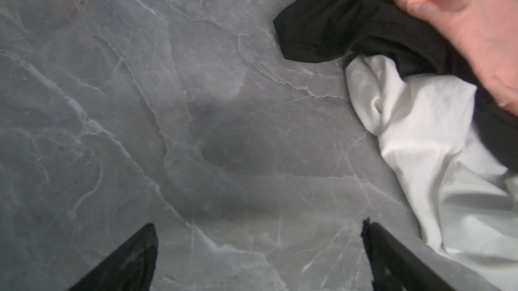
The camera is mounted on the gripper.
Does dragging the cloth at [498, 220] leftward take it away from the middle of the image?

no

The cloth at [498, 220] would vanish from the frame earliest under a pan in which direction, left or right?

left

